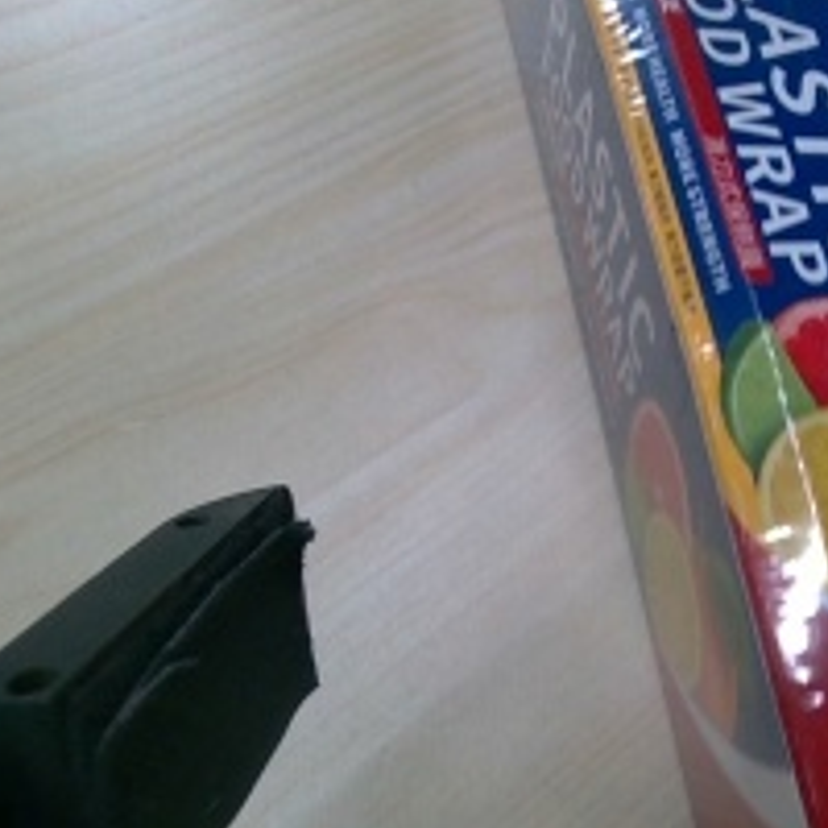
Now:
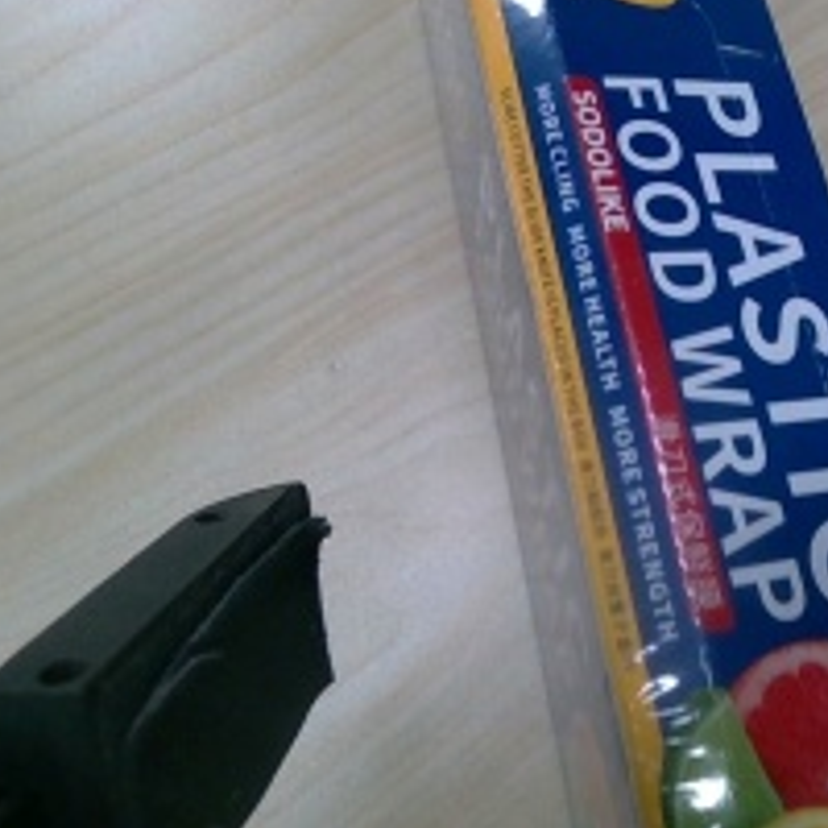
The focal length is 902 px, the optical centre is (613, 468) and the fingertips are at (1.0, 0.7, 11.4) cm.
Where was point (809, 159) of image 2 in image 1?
out of view
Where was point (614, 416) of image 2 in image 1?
[674, 138]
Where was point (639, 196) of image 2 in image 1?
out of view
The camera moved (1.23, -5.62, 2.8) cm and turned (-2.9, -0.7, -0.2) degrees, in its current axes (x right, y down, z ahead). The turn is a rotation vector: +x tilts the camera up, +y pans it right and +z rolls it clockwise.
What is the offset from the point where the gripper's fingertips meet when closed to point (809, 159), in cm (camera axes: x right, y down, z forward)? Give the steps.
Same point in image 1: out of view, so can't triangulate
Depth by eye ≈ 14.3 cm
Right of the camera = (x − centre x) × depth / focal length = (809 − 613) × 14.3 / 902 = 3.1 cm
Down from the camera = (y − centre y) × depth / focal length = (159 − 468) × 14.3 / 902 = -4.9 cm
From the fingertips = (right, down, depth) − fingertips = (3.1, -4.9, 14.3) − (1.0, 0.7, 11.4) = (2.1, -5.6, 2.9) cm
Between the fingers? no
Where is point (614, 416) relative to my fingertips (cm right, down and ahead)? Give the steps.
Same point in image 1: (674, 138)
Lens distortion: small
With the camera's turn undone = (674, 138) rotated by (2.9, 0.7, 0.2) degrees = (688, 85)
Disparity in y = 85 − 416 = -331 px
Pixels from centre = 85 − 468 = -383 px
Depth = (focal length × move down − pixels from centre × move ahead) / disparity = (902 × (-5.62) − (-383) × 2.8) / (-331) = (-5069.24 − (-1072.4)) / (-331) = -3996.84 / (-331) = 12.1 cm
Right of the camera = (x − centre x) × depth / focal length = (614 − 613) × 12.1 / 902 = 0.0 cm
Down from the camera = (y − centre y) × depth / focal length = (416 − 468) × 12.1 / 902 = -0.7 cm
From the fingertips = (right, down, depth) − fingertips = (0.0, -0.7, 12.1) − (1.0, 0.7, 11.4) = (-1.0, -1.4, 0.7) cm
Between the fingers? maybe
